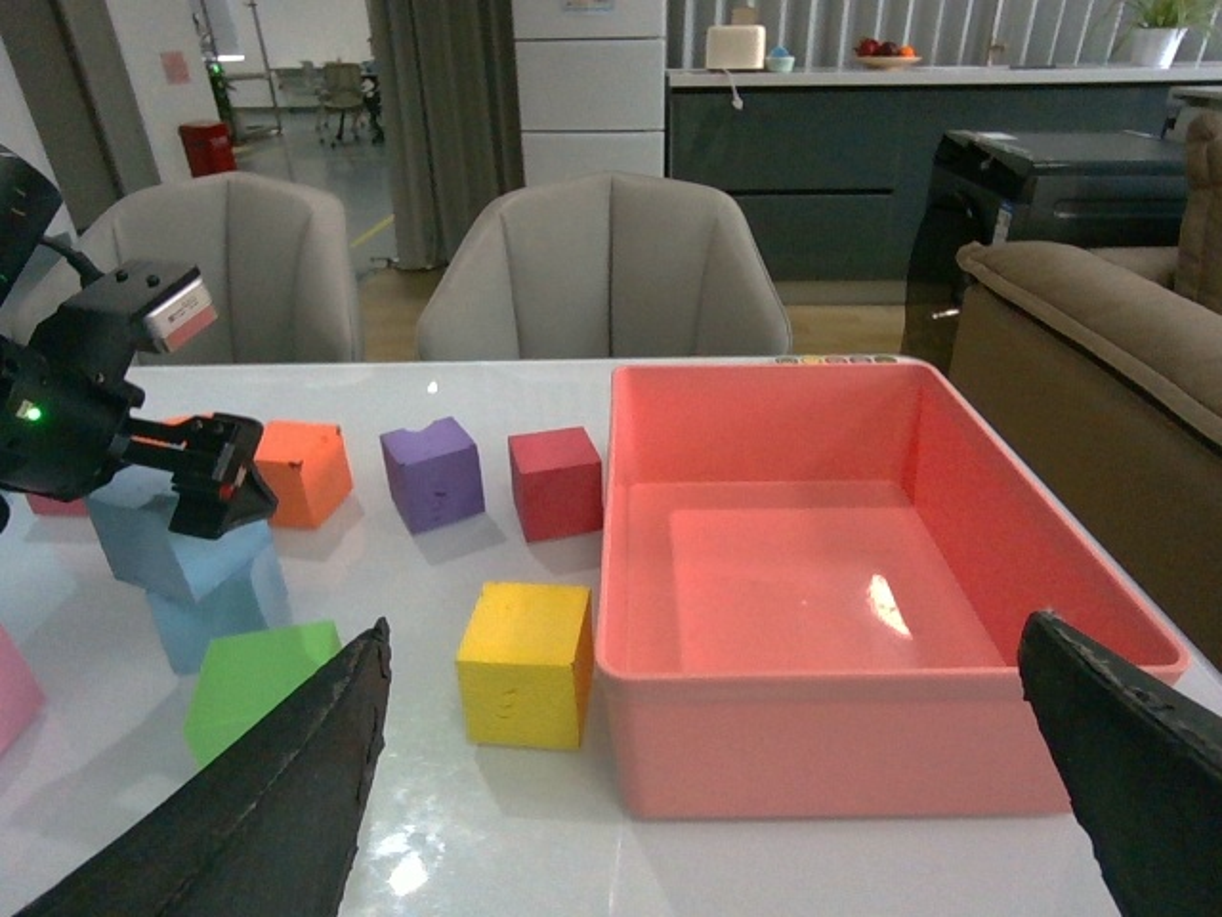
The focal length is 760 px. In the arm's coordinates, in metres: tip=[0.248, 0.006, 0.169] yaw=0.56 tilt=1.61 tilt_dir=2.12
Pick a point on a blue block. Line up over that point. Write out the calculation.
Blue block: at (249, 602)
Spot straight below the gripper: below the picture
Offset right in the picture ≈ -0.226 m
Offset up in the picture ≈ 0.278 m
Picture right, in the arm's axes = (cos(yaw), sin(yaw)) = (cos(0.56), sin(0.56)) = (0.847, 0.531)
Picture up, in the arm's axes = (-sin(yaw), cos(yaw)) = (-0.531, 0.847)
Move = offset right · picture right + offset up · picture up = -0.226 · (0.847, 0.531) + 0.278 · (-0.531, 0.847) = (-0.339, 0.115) m
New position = tip + move = (0.248, 0.006) + (-0.339, 0.115) = (-0.091, 0.121) m
Length of the move = √((-0.339)² + 0.115²) = 0.358 m
Lined up before moving (within 0.02 m)? 0.358 ≥ 0.02, so no
